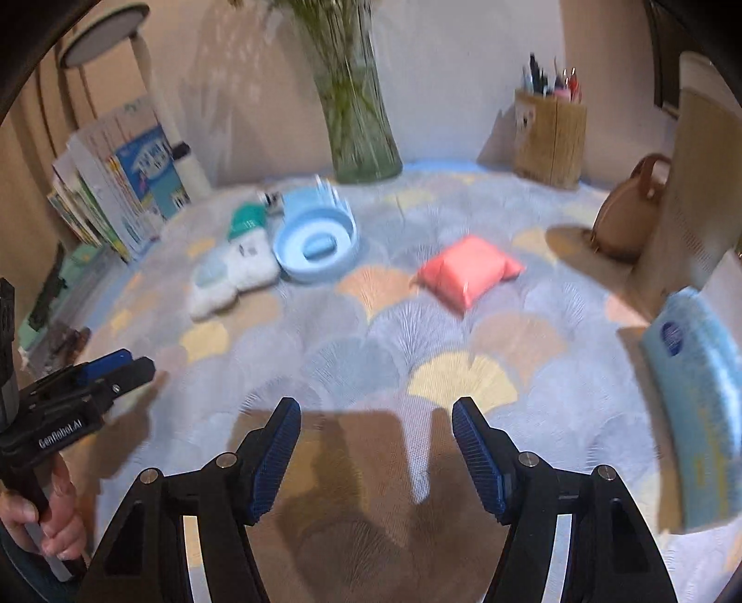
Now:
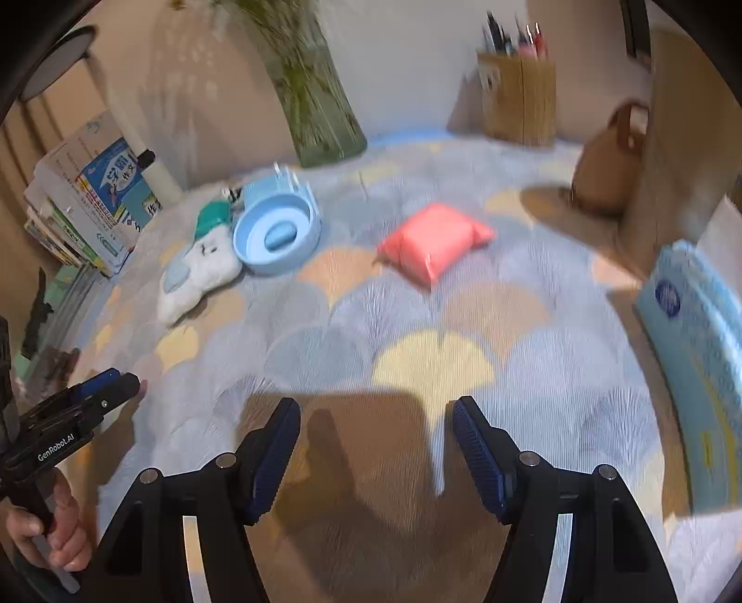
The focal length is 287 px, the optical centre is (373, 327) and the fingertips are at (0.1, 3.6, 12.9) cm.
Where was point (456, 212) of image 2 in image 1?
[491, 246]
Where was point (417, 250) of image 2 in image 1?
[455, 277]
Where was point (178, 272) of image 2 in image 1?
[214, 269]
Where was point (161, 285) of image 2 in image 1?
[192, 279]
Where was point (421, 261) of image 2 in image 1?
[458, 287]
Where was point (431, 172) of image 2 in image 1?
[464, 203]
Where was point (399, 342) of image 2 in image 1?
[433, 359]
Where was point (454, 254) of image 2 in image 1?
[486, 284]
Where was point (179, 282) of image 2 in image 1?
[214, 278]
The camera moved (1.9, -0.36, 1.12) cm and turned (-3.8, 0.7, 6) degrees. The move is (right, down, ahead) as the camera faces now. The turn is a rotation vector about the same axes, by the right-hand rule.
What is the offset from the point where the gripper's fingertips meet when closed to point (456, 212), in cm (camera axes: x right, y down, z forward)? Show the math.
In image 1: (491, 246)
Lens distortion: too large to triangulate
Depth by eye ≈ 16.0 cm
Right of the camera ≈ 5.0 cm
Down from the camera ≈ -7.0 cm
Offset = (right, down, depth) - fingertips = (5.0, -7.0, 16.0) - (0.1, 3.6, 12.9) = (4.9, -10.6, 3.1) cm
Between the fingers? no
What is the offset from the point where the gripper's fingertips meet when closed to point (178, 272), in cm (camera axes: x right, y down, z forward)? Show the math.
In image 1: (214, 269)
Lens distortion: too large to triangulate
Depth by eye ≈ 18.2 cm
Right of the camera ≈ -15.2 cm
Down from the camera ≈ -4.3 cm
Offset = (right, down, depth) - fingertips = (-15.2, -4.3, 18.2) - (0.1, 3.6, 12.9) = (-15.3, -7.9, 5.3) cm
Between the fingers? no
